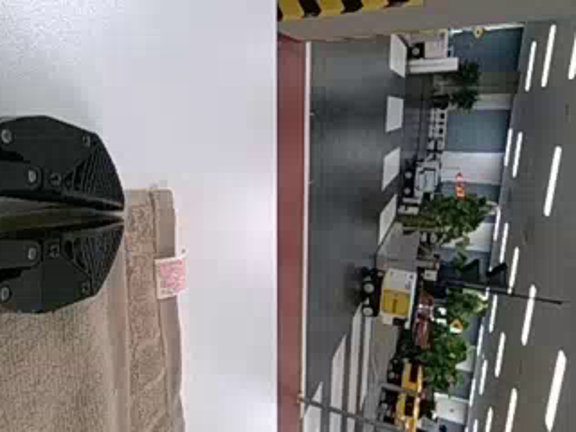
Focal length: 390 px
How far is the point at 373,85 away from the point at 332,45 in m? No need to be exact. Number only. 1.9
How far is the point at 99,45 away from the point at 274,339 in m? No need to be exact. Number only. 0.4
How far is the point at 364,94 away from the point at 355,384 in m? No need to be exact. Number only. 4.1
